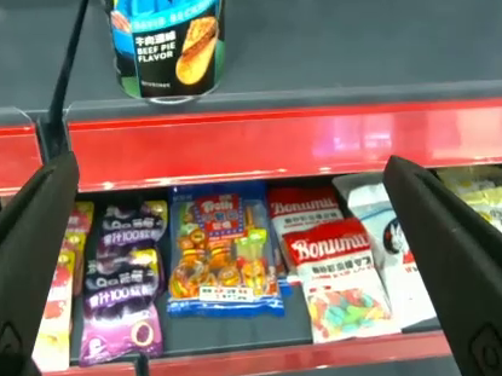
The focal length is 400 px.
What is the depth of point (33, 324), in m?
0.092
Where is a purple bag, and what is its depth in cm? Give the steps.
Location: (122, 281)
Endpoints: (84, 281), (160, 285)
Apparent size = √((160 - 84)² + (285 - 281)²) = 76 px
Physical size ≈ 11.2 cm
Distance = focal length · physical size / apparent size = 400 · 11.2 / 76 = 58.9 cm
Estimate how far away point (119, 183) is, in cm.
22.7
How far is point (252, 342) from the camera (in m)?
0.532
